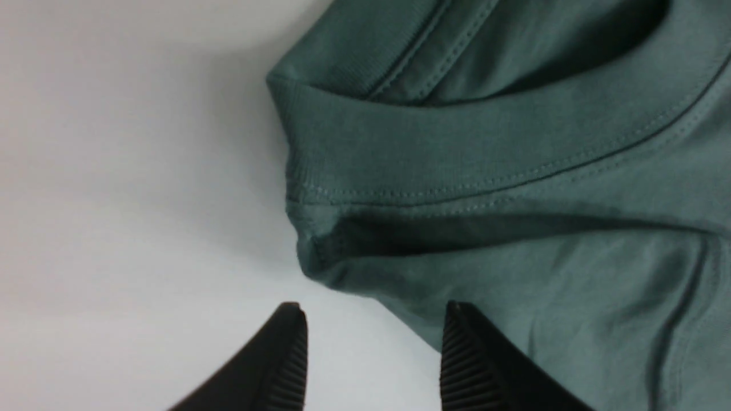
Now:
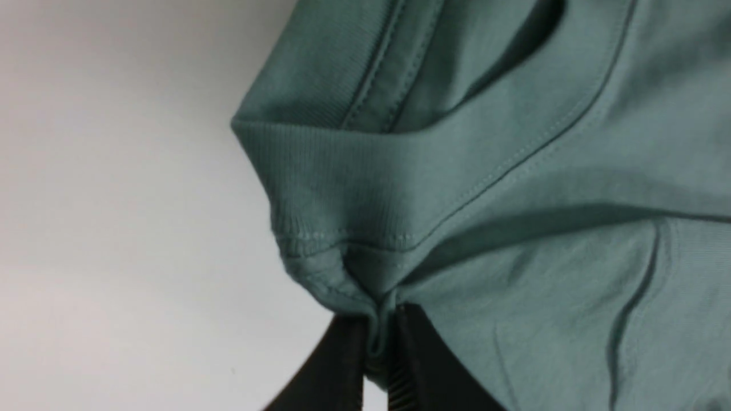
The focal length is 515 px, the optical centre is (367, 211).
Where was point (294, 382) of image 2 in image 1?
on the gripper
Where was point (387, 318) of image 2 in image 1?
on the gripper
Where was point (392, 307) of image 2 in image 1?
on the gripper
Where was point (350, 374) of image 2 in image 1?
on the gripper
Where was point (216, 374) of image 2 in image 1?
out of view
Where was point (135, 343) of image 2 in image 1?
out of view
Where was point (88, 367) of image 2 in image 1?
out of view
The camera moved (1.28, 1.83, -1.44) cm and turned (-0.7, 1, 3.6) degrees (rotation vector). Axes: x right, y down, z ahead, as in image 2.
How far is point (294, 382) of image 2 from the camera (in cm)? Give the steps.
In image 1: it moves with the camera, so can't triangulate
Depth by eye ≈ 8.1 cm
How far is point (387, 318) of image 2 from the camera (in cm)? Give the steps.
In image 1: it moves with the camera, so can't triangulate
Depth by eye ≈ 10.8 cm
